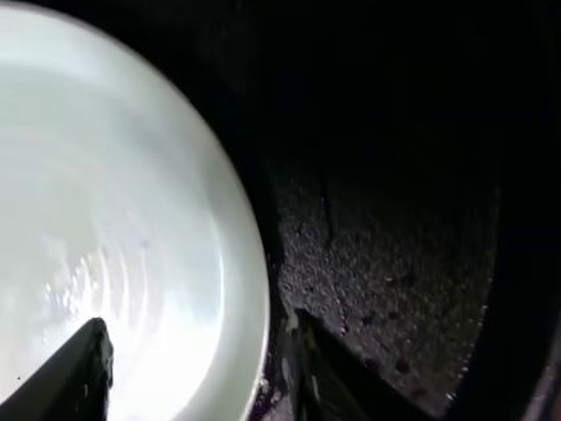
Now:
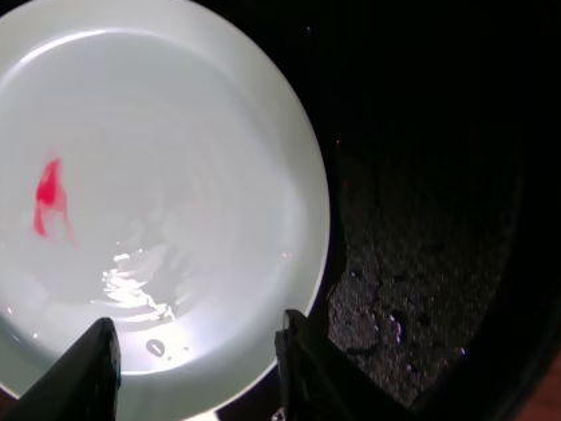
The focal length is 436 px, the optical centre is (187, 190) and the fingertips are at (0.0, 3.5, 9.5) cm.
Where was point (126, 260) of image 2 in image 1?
[39, 339]
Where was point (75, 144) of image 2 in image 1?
out of view
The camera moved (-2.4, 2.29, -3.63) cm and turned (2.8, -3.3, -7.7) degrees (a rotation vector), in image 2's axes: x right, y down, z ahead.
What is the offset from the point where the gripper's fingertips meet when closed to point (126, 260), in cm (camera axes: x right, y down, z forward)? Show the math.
In image 1: (39, 339)
Lens distortion: small
Without the rotation = (39, 339) rotated by (-2.8, 3.3, 7.7) degrees = (44, 340)
Disparity in x = 44 - 126 = -82 px
Pixels from centre = 44 - 187 = -143 px
Depth = (focal length * move right - pixels from centre * move ahead) / disparity = (436 * (-2.4) - (-143) * (-3.63)) / (-82) = (-1046.4 - 519.09) / (-82) = -1565.49 / (-82) = 19.1 cm
Right of the camera = (x - centre x) * depth / focal length = (126 - 187) * 19.1 / 436 = -2.7 cm
Down from the camera = (y - centre y) * depth / focal length = (260 - 190) * 19.1 / 436 = 3.1 cm
From the fingertips = (right, down, depth) - fingertips = (-2.7, 3.1, 19.1) - (0.0, 3.5, 9.5) = (-2.7, -0.4, 9.6) cm
If I closed now, would that point be between the fingertips? no
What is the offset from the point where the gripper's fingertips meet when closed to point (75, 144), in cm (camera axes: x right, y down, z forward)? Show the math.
In image 1: out of view, so can't triangulate
Depth: about 19.1 cm
Right of the camera = (x - centre x) * depth / focal length = (75 - 187) * 19.1 / 436 = -4.9 cm
Down from the camera = (y - centre y) * depth / focal length = (144 - 190) * 19.1 / 436 = -2.0 cm
From the fingertips = (right, down, depth) - fingertips = (-4.9, -2.0, 19.1) - (0.0, 3.5, 9.5) = (-4.9, -5.5, 9.6) cm
If I closed now, would that point be between the fingertips? no
